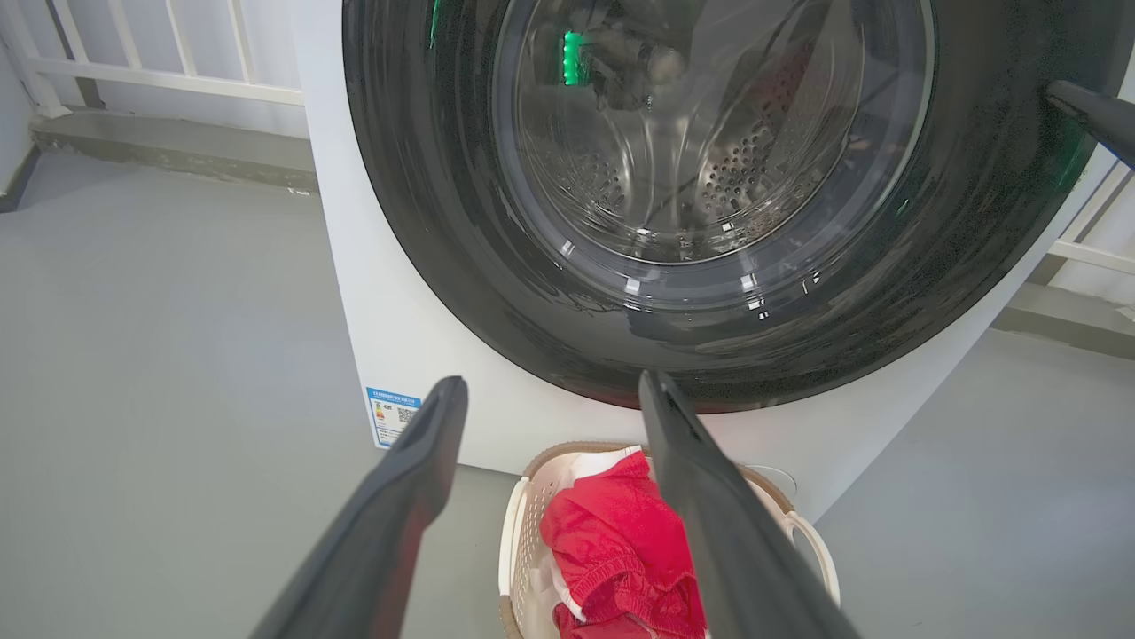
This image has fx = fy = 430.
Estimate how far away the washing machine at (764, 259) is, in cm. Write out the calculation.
Real size ≈ 57.2 cm
Edge pixels: (333, 259), (1038, 259)
Size in the image = 1038 − 333 = 705 px
Distance from the camera = focal length × real size ÷ size in the image = 430 × 57.2 ÷ 705 = 34.9 cm
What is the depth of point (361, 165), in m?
0.332
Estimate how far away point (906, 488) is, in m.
0.628
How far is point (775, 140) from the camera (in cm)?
31.3
